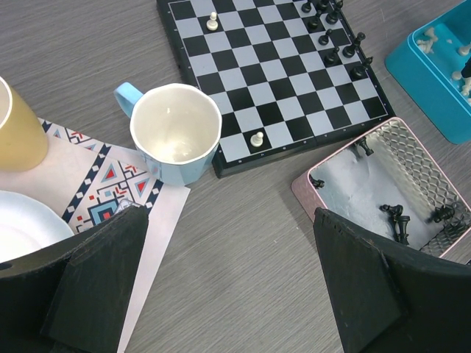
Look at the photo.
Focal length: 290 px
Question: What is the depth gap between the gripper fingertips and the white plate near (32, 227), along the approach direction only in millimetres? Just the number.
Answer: 68

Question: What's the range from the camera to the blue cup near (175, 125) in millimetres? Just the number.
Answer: 335

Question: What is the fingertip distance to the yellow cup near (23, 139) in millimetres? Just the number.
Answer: 251

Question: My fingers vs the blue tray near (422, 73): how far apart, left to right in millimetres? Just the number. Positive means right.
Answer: 284

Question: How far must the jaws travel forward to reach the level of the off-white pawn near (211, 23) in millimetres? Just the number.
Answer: 348

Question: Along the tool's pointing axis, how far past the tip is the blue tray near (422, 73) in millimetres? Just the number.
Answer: 308

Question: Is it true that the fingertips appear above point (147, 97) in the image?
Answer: no

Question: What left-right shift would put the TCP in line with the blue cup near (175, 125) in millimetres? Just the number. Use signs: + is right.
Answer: -66

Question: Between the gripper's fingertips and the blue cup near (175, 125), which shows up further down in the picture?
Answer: the gripper's fingertips

